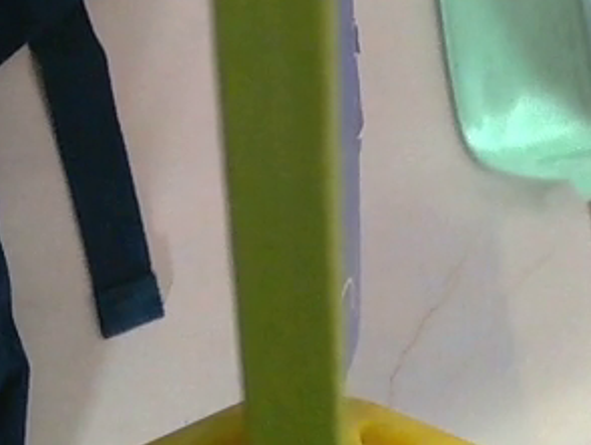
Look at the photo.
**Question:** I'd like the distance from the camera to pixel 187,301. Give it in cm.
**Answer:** I'd say 28.3cm.

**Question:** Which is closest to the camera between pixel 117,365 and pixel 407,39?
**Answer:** Pixel 117,365, it seems.

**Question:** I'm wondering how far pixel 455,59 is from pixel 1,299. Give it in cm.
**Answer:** 31.3cm

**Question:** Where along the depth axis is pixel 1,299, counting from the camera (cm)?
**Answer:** Close to 19.1cm.

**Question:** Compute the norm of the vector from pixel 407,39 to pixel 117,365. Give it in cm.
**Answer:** It's about 24.3cm.

